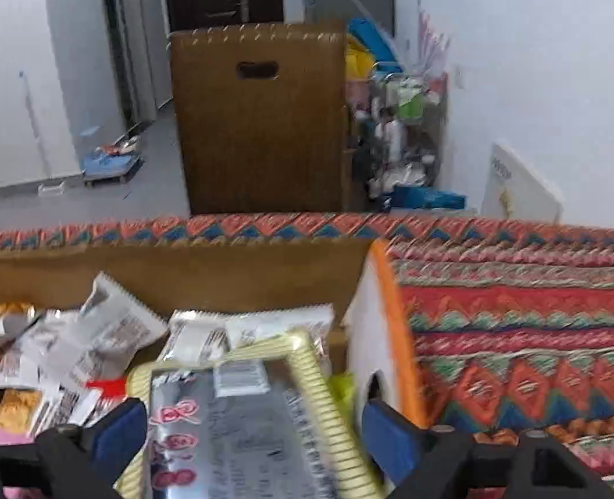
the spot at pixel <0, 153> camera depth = 7.6 feet
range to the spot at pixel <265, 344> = 0.7 feet
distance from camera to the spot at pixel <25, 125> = 7.3 feet
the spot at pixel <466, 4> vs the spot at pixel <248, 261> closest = the spot at pixel <248, 261>
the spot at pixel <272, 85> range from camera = 3.0 feet
